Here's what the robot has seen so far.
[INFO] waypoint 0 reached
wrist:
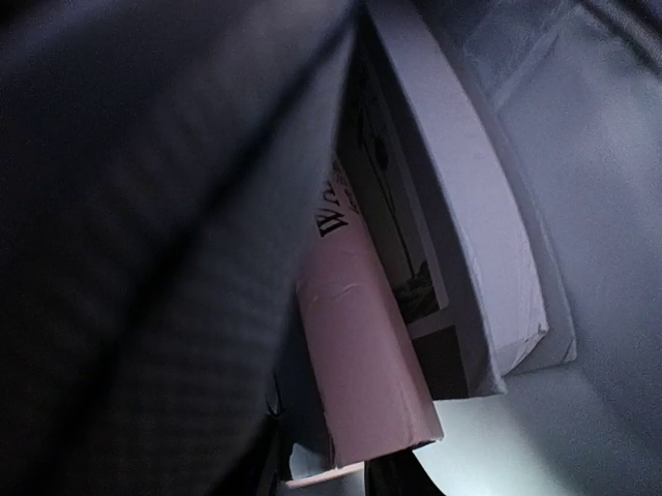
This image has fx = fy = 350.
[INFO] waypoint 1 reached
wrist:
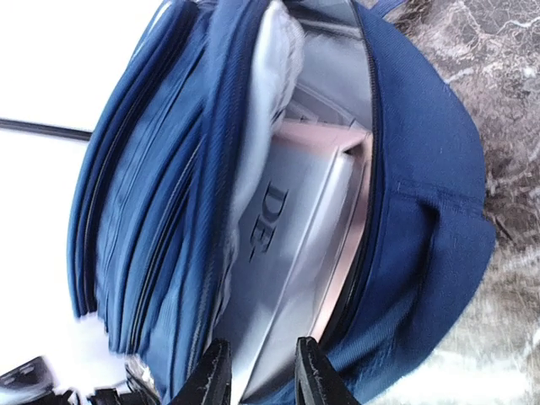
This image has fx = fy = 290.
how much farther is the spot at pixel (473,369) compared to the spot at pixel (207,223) 3 cm.
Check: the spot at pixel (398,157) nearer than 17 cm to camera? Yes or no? Yes.
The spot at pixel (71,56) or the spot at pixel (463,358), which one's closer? The spot at pixel (463,358).
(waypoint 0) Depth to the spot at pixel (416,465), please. 6 cm.
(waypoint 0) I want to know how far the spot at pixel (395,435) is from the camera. 7 cm.
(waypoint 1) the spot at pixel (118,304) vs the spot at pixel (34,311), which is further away The spot at pixel (34,311).
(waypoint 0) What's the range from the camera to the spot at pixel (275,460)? 8 cm.
